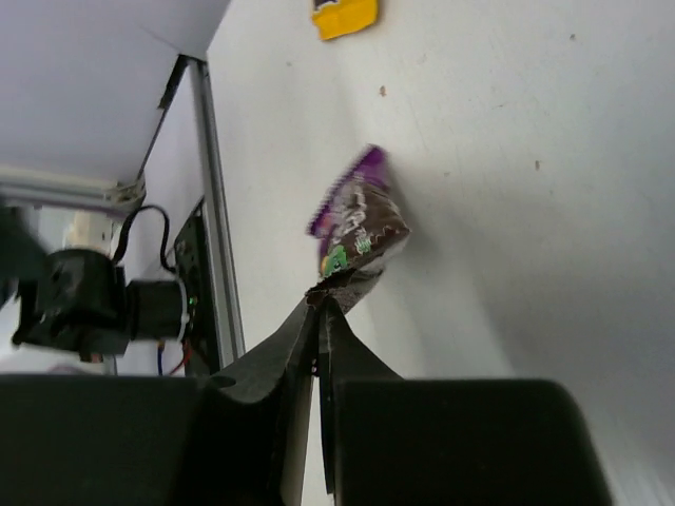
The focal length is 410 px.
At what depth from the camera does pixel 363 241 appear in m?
0.145

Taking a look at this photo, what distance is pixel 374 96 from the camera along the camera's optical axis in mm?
234

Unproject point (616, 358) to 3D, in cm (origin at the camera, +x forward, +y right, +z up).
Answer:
(13.2, 9.0, -3.2)

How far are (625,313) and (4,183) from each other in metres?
0.758

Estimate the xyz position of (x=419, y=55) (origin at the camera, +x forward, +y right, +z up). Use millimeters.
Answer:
(209, 41, 104)

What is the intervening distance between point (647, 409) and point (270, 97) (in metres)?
0.313

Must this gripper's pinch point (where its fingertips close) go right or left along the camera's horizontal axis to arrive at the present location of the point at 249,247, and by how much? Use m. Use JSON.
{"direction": "left", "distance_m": 0.068}

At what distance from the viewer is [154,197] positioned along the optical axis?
601 mm

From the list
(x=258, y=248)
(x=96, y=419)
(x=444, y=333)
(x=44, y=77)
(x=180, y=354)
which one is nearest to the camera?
(x=96, y=419)

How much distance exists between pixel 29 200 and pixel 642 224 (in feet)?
2.466

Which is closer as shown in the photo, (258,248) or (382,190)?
(382,190)

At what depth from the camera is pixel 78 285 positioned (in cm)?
33.8

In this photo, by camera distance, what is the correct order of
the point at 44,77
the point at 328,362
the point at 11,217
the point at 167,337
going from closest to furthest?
the point at 328,362 < the point at 11,217 < the point at 167,337 < the point at 44,77

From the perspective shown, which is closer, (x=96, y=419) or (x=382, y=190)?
(x=96, y=419)

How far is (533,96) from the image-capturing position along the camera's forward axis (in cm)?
16.0

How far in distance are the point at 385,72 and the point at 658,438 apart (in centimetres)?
20.2

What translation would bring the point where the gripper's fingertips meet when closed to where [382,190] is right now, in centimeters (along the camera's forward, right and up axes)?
(3.7, 2.6, 4.8)

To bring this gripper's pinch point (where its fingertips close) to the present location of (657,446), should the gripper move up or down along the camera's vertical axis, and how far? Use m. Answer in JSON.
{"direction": "down", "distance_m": 0.040}

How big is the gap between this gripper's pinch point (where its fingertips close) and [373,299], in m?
0.078

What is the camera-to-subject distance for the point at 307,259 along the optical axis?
0.906 ft

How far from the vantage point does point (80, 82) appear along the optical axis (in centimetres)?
51.6

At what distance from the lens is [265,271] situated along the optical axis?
323mm

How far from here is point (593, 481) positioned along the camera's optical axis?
0.030m

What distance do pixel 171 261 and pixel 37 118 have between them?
10.83 inches

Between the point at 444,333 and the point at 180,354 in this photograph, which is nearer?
the point at 444,333

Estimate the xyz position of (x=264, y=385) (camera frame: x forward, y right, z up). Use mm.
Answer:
(71, -13, -22)

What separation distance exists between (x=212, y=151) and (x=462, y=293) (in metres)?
0.352
